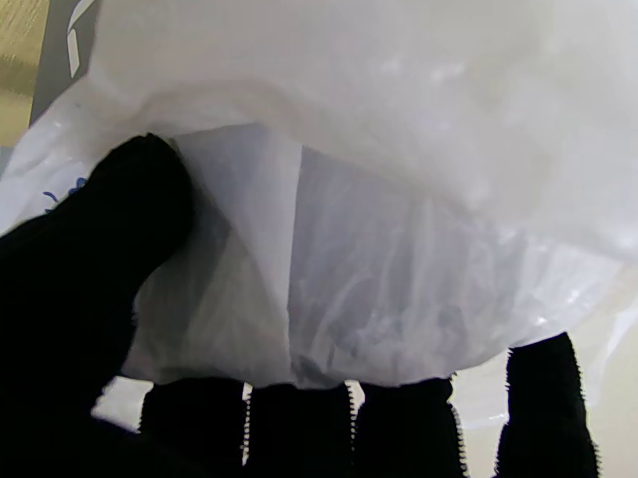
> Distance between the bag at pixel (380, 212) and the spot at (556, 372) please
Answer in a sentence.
The direct distance between the bag at pixel (380, 212) and the spot at (556, 372) works out to 2.7 inches.
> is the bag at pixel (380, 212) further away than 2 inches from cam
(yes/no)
yes
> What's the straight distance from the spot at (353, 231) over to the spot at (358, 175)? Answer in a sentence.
The distance from the spot at (353, 231) to the spot at (358, 175) is 0.4 inches.
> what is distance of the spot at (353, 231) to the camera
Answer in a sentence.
Along the camera's viewing axis, the spot at (353, 231) is 3.5 inches out.
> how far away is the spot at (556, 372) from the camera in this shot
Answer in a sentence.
In this image, the depth of the spot at (556, 372) is roughly 4.7 inches.
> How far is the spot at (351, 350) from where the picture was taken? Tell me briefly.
The spot at (351, 350) is at a depth of 3.5 inches.
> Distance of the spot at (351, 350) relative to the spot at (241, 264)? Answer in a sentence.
The vector from the spot at (241, 264) to the spot at (351, 350) has a length of 1.1 inches.
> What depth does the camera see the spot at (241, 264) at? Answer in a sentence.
The range from the camera to the spot at (241, 264) is 3.3 inches.
